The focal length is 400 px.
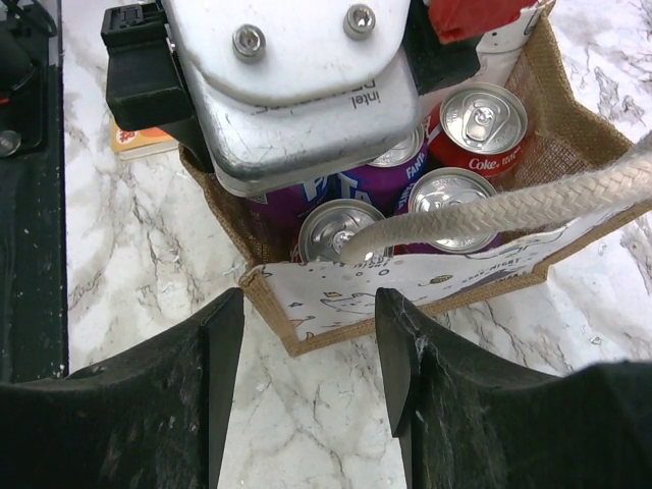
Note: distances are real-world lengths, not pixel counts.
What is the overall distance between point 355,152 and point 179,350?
0.187 feet

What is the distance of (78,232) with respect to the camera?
0.365 meters

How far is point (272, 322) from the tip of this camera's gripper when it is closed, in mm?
102

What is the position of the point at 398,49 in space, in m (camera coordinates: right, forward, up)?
(0.013, 0.075, 0.037)

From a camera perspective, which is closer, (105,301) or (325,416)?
(325,416)

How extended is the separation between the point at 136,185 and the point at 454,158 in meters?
0.291

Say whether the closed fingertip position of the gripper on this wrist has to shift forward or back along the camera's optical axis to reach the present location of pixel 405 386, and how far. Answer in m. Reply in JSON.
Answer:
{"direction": "back", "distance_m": 0.054}

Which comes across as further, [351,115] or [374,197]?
[374,197]

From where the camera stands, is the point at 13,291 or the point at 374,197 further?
the point at 13,291

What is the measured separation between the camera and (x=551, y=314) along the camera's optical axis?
320 mm

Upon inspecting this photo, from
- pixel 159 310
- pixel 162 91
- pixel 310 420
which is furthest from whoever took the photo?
pixel 159 310

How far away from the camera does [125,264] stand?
1.155 feet

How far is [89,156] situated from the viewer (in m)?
0.392

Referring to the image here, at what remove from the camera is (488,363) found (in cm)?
7.8

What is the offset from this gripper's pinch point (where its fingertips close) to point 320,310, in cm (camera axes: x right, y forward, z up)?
(0.2, 9.0, -2.0)

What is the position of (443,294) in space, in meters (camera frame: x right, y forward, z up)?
(0.073, 0.254, -0.031)

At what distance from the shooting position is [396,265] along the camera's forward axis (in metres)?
0.181

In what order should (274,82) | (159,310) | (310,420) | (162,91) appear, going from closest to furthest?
(274,82) < (162,91) < (310,420) < (159,310)

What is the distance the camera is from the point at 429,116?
0.868 ft

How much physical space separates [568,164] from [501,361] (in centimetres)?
19.7

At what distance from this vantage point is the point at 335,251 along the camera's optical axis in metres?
0.225

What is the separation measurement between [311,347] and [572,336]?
0.676ft

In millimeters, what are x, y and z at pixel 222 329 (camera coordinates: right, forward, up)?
(-30, 116, -24)

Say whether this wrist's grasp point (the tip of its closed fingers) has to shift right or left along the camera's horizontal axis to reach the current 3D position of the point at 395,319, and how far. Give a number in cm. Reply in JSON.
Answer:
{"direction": "right", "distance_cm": 2.5}

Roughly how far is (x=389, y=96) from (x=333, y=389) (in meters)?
0.273

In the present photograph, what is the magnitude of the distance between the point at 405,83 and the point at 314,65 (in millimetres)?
18

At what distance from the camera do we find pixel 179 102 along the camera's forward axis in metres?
0.115
